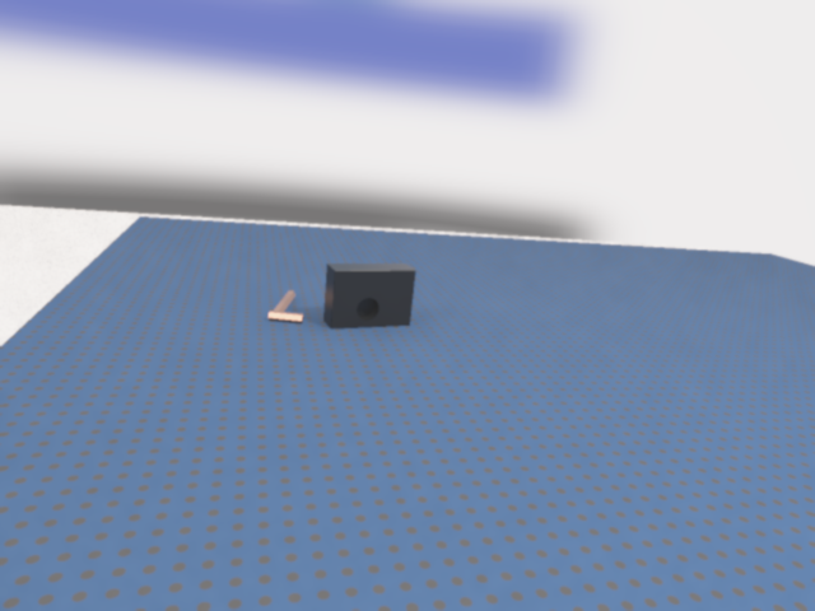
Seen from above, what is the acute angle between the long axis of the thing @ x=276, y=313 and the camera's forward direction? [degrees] 1 deg
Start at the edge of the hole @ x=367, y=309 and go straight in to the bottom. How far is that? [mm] 10 millimetres
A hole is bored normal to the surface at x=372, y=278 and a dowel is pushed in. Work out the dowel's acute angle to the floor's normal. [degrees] 90 deg
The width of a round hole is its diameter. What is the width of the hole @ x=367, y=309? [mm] 19 millimetres
